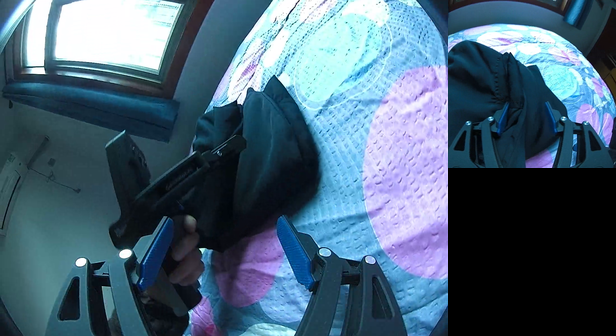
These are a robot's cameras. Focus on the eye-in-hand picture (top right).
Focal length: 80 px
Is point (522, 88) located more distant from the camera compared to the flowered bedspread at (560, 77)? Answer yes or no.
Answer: no
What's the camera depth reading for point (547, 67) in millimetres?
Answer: It's 265mm away.
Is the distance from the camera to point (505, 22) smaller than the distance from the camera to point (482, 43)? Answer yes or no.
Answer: no
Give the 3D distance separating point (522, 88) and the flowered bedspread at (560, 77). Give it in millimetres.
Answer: They're about 163mm apart.
